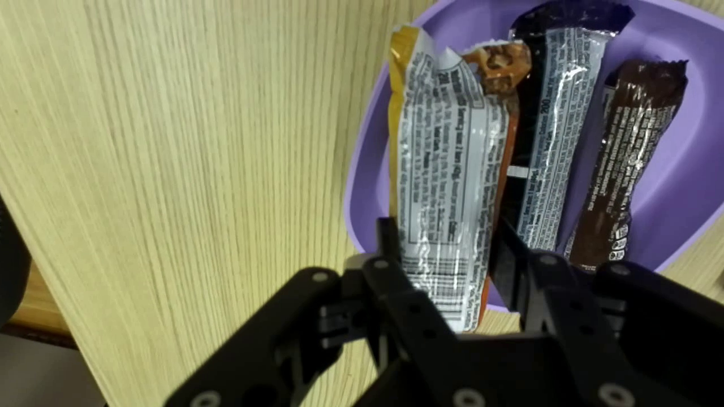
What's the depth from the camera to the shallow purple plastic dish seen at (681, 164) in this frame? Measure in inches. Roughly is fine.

9 inches

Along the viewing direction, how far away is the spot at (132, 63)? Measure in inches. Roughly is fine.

9 inches

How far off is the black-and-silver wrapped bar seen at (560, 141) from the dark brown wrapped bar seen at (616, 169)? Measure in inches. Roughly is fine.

1 inch

